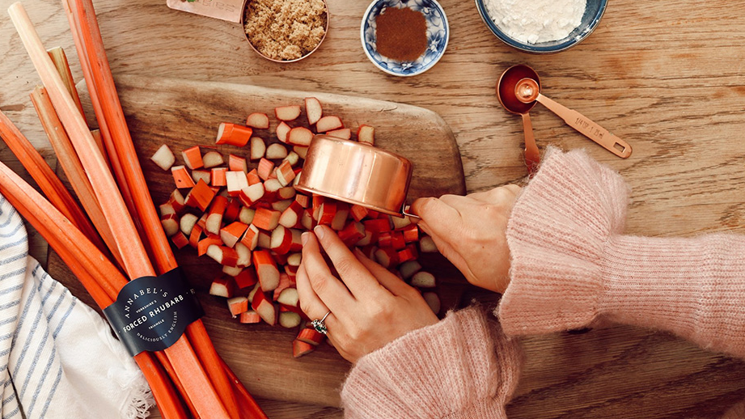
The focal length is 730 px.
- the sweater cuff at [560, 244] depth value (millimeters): 564
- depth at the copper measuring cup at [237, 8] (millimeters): 676
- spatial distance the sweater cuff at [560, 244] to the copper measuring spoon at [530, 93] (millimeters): 167
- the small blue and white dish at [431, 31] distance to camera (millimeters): 670
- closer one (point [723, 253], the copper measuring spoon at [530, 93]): point [723, 253]
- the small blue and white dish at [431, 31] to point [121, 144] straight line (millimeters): 299
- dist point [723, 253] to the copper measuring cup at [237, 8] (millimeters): 458
